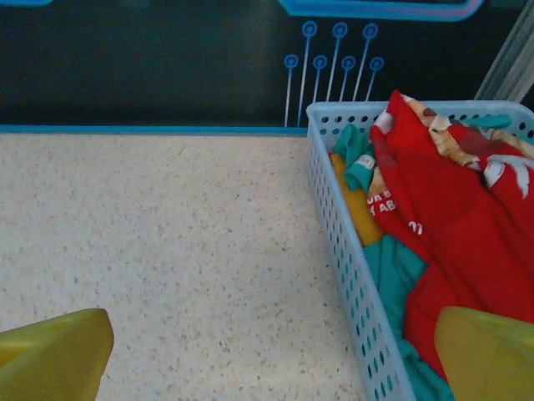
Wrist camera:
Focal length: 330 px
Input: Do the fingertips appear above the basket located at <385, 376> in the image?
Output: Yes.
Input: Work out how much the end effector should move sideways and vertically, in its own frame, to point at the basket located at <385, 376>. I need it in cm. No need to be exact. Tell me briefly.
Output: Move 7 cm right and 11 cm down.
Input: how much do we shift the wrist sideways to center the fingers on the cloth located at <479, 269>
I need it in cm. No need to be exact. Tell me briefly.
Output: Something like 13 cm right.
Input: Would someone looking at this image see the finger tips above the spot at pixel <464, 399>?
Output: Yes.
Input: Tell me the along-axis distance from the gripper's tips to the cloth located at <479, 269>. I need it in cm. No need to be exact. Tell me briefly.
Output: I'd say 10 cm.
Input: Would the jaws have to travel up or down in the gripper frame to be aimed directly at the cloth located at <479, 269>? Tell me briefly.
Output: It's down.
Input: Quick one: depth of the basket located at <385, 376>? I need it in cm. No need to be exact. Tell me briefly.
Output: It's roughly 20 cm from the lens.
